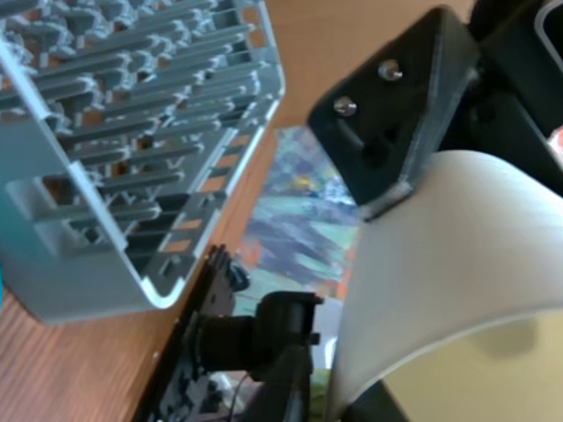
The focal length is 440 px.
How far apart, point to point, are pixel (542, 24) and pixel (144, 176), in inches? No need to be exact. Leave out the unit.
15
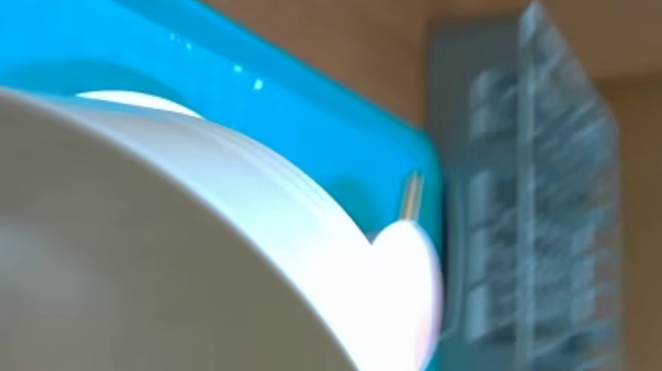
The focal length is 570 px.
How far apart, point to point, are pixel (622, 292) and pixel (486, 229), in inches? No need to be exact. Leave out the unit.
26
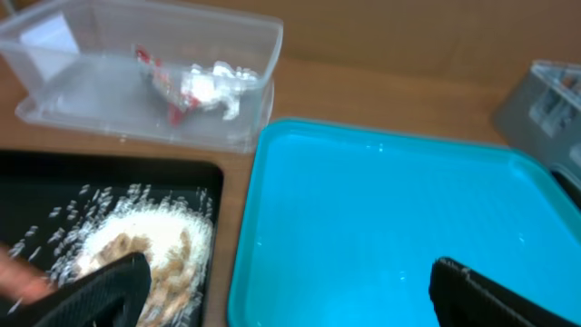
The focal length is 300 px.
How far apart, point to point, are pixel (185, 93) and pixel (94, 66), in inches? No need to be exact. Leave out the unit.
4
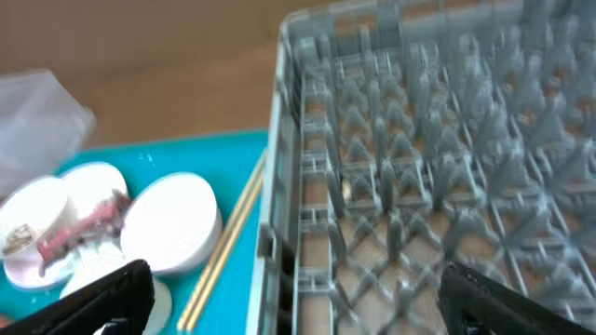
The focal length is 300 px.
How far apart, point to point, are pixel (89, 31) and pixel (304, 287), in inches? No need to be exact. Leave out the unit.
25
